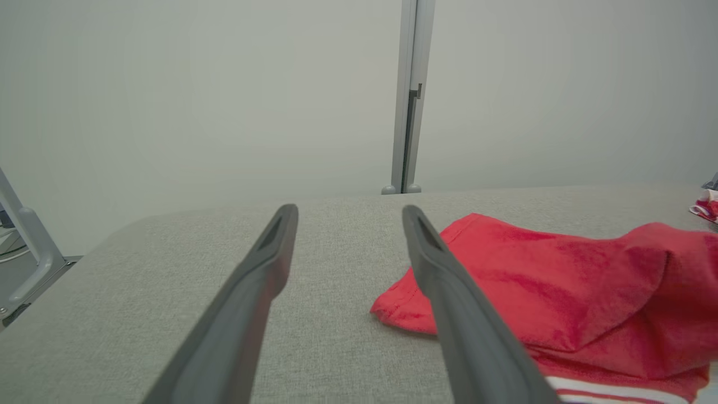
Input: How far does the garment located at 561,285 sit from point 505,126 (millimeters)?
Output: 581 mm.
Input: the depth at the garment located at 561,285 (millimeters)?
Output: 217 mm.
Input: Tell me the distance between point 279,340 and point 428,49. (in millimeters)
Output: 618 mm.
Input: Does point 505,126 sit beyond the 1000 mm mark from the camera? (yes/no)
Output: No.
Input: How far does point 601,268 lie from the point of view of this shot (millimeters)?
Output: 216 mm.
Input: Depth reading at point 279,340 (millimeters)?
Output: 223 mm.
